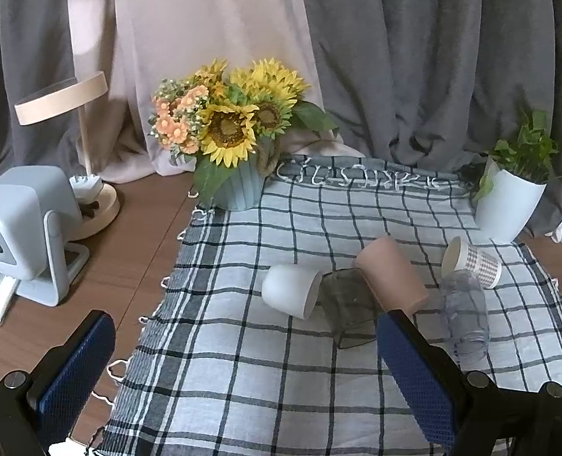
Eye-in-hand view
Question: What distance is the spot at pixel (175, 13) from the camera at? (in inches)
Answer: 18.4 in.

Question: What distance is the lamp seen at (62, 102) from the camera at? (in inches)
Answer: 15.0 in.

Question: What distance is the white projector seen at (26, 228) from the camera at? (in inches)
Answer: 12.8 in.

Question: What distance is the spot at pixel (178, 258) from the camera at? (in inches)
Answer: 20.0 in.

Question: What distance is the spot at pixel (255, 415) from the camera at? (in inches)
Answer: 12.3 in.

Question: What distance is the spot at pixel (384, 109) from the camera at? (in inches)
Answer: 23.6 in.

